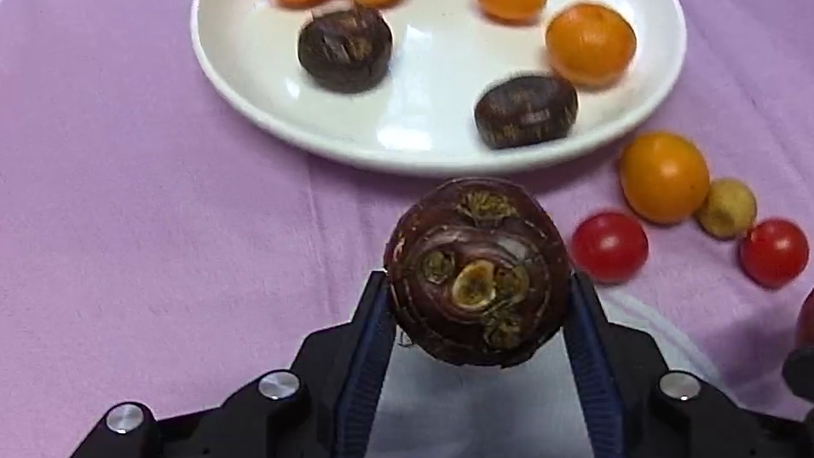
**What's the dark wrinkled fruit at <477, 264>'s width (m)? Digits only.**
0.039

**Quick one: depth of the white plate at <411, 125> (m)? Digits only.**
0.225

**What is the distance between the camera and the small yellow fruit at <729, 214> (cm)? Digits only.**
19.8

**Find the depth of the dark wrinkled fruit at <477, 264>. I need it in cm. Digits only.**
10.5

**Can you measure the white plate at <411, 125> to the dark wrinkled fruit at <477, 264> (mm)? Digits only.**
128

